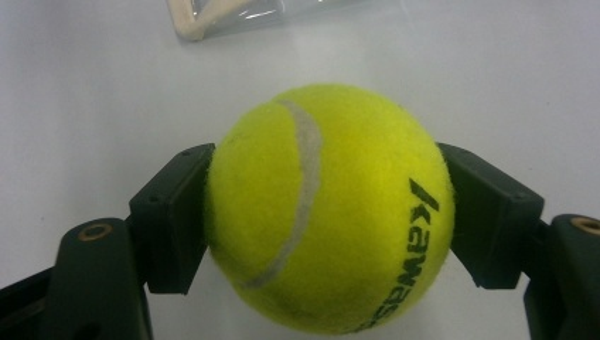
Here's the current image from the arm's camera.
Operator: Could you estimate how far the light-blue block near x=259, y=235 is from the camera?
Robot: not in frame
Operator: At which pixel can you see the ball, and how far away, in cm?
Robot: x=330, y=213, 6.4 cm
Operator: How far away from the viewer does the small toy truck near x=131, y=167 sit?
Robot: small toy truck not found
